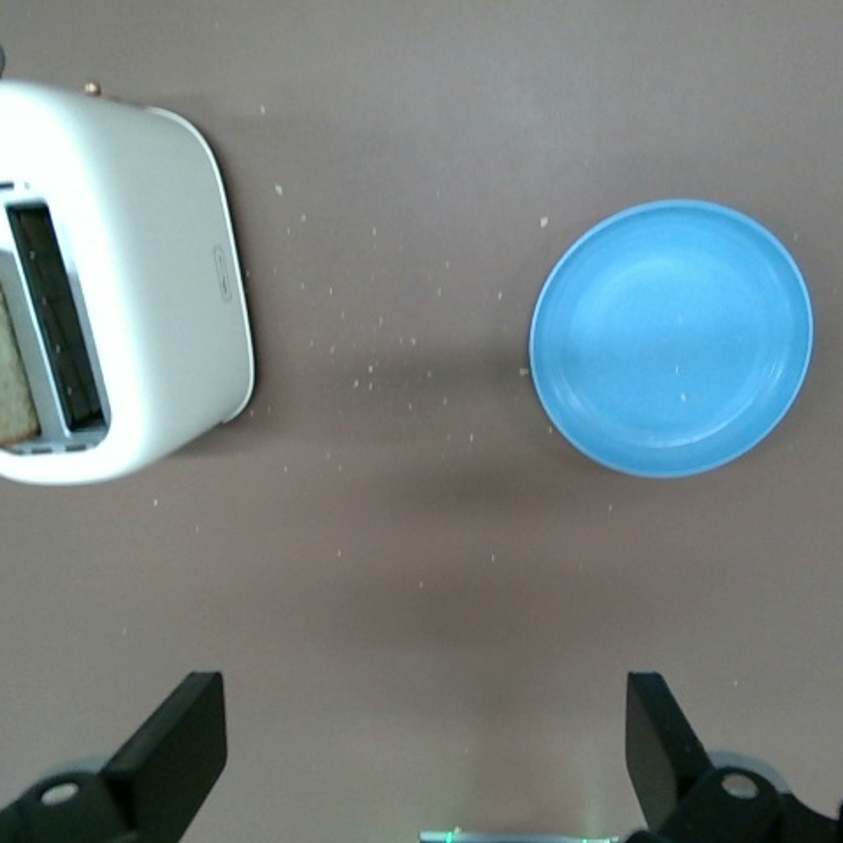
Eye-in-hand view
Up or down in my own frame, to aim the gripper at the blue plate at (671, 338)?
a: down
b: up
b
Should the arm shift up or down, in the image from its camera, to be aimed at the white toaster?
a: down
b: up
b
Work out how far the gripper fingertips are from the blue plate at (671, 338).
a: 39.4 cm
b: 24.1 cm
a
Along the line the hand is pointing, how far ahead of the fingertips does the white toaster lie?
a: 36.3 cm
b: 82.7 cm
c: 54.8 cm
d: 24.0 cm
d
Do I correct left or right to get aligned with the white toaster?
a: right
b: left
b
